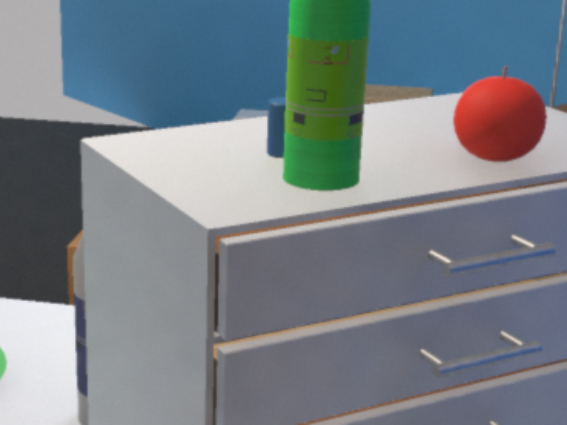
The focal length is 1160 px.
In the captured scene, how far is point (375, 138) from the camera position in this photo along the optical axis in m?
1.04

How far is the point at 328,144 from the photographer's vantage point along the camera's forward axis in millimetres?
885

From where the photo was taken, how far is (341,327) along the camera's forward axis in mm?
883

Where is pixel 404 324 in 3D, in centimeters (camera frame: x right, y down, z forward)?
(9.4, 8.7, 91.2)

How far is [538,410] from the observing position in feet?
3.35

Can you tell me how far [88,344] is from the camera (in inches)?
42.08

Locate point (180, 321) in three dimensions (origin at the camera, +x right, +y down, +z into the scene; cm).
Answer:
(-7.8, 8.2, 87.1)

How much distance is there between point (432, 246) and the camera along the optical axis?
0.90 meters

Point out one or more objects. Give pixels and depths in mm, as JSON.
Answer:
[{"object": "bottle", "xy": [328, 48], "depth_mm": 860}]

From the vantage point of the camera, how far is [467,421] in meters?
0.98

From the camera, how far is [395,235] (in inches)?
34.60
